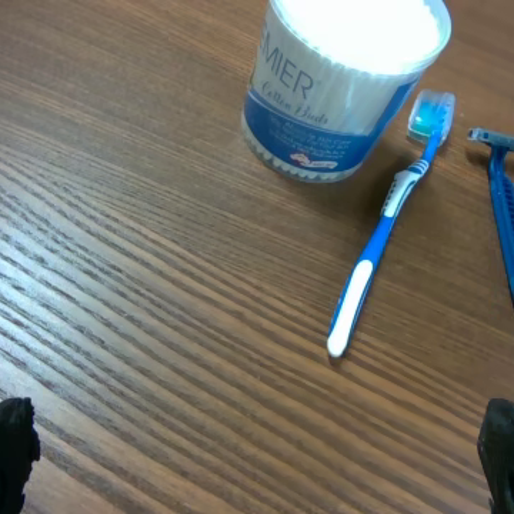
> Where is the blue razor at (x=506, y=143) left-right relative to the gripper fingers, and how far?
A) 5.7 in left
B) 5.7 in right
B
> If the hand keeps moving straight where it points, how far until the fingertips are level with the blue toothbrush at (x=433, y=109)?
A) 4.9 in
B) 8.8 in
B
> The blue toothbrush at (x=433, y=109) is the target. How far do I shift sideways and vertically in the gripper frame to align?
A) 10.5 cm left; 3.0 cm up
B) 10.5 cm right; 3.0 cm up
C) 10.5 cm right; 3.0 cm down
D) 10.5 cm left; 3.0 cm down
B
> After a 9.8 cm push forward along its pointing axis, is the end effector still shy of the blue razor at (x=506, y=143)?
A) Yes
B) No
A
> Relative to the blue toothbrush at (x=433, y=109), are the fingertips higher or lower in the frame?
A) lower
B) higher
A
